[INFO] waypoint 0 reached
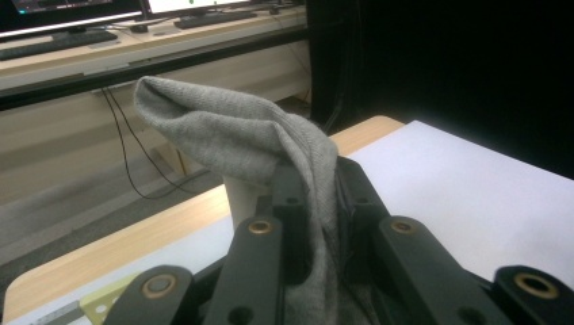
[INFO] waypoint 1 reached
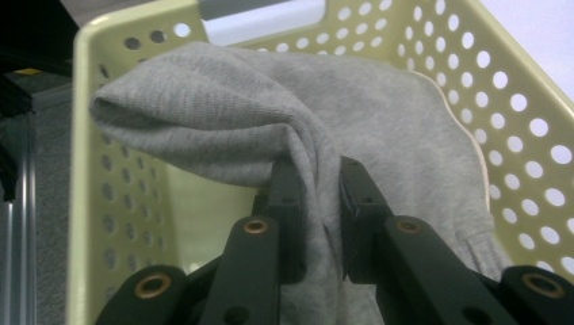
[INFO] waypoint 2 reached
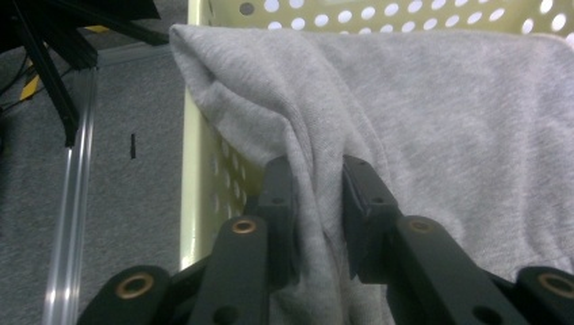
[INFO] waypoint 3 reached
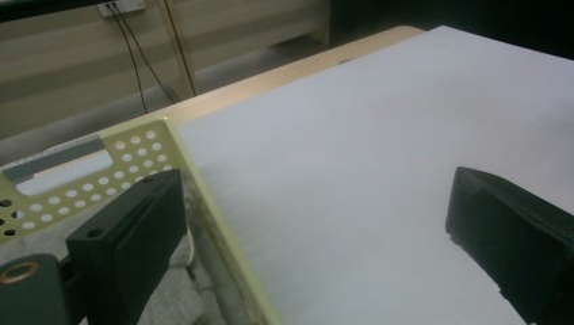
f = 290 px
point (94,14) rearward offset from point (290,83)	60.2 centimeters
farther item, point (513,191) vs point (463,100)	Point (463,100)
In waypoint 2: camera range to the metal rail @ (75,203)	88.7 centimeters
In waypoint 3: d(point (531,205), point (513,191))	0.6 centimeters
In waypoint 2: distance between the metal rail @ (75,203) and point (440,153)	104.3 centimeters
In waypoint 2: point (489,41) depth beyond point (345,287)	8.4 centimeters
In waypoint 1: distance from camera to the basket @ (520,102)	14.1 centimeters
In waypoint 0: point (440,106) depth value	108.8 centimeters
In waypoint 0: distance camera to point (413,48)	113.1 centimeters
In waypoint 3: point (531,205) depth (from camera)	7.0 centimeters
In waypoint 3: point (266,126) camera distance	40.4 centimeters
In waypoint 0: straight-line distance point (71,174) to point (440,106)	150.2 centimeters
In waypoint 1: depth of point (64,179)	92.5 centimeters
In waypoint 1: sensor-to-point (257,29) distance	19.0 centimeters
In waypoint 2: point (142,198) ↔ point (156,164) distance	11.1 centimeters
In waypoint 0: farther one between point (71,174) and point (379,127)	Point (71,174)
